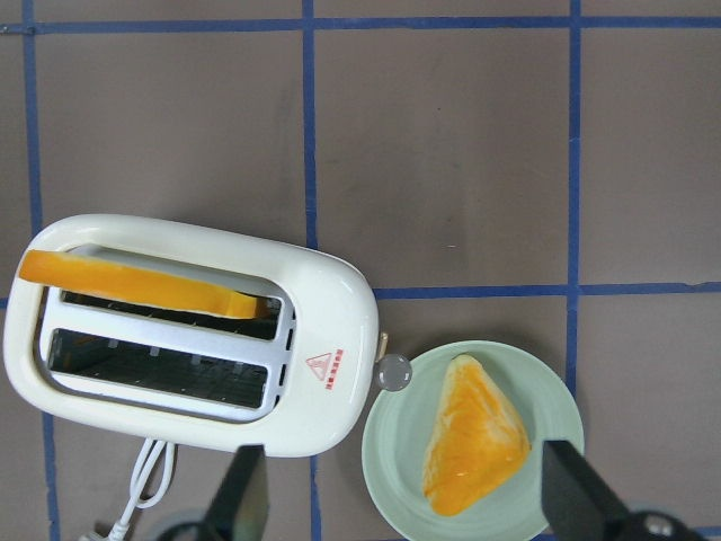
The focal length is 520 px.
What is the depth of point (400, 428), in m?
0.483
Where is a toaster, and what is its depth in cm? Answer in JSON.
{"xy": [278, 380], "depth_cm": 31.7}
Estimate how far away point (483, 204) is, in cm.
47.4
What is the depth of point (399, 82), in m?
0.465
